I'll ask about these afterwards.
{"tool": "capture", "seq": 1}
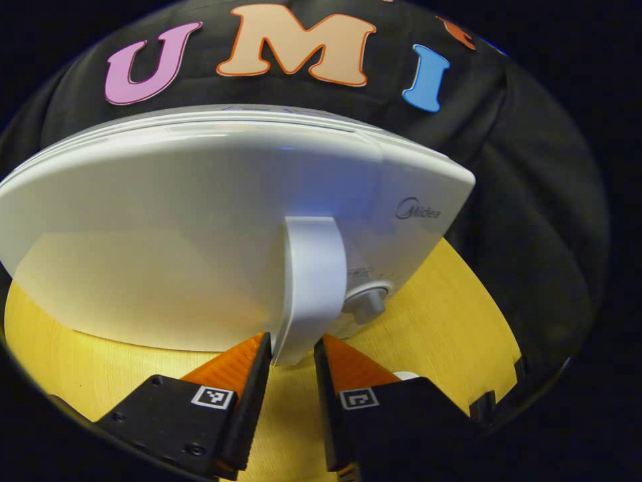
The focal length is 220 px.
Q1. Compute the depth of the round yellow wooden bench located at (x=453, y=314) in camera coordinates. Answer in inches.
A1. 12.0 inches

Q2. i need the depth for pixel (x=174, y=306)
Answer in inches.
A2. 4.1 inches

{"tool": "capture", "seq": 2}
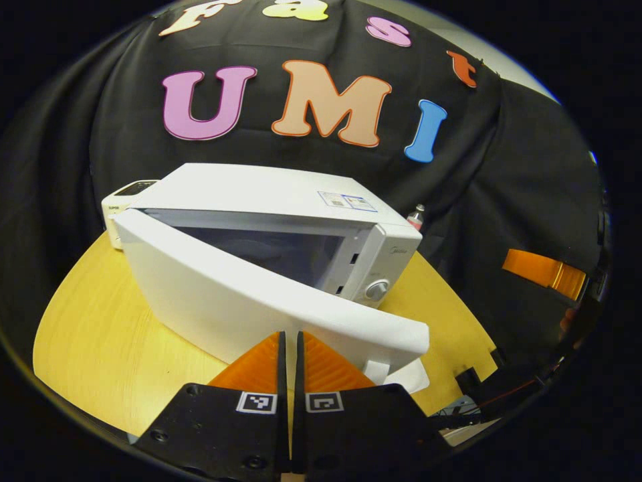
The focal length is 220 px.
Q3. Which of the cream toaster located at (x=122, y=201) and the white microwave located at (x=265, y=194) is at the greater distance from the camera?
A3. the cream toaster

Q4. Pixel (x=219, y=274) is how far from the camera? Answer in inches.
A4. 5.6 inches

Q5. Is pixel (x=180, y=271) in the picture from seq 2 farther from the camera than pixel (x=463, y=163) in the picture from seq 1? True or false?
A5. false

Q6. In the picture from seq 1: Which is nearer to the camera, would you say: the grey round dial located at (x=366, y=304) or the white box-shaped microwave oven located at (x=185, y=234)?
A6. the white box-shaped microwave oven

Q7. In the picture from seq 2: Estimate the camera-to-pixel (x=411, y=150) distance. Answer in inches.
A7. 26.4 inches

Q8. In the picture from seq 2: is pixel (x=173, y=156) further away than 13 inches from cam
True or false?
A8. true

